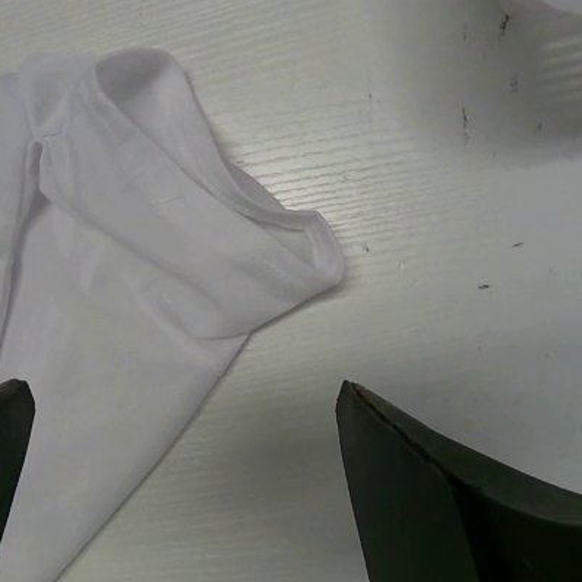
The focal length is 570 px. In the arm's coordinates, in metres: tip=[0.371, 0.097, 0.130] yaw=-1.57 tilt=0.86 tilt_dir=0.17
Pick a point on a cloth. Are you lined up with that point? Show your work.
Cloth: at (56, 233)
Where the gripper would land if lowered vertically: (244, 357)
Error right in the picture: about -0.091 m
Error up in the picture: about 0.058 m
Picture right, in the arm's axes = (cos(yaw), sin(yaw)) = (cos(-1.57), sin(-1.57)) = (0.001, -1.000)
Picture up, in the arm's axes = (-sin(yaw), cos(yaw)) = (1.000, 0.001)
Move = error right * picture right + error up * picture up = -0.091 * (0.001, -1.000) + 0.058 * (1.000, 0.001) = (0.058, 0.091) m
Goal = tip + move = (0.371, 0.097) + (0.058, 0.091) = (0.429, 0.188) m
Length of the move = sqrt(0.058^2 + 0.091^2) = 0.108 m
Lined up (within 0.02 m)? 0.108 >= 0.02, so no
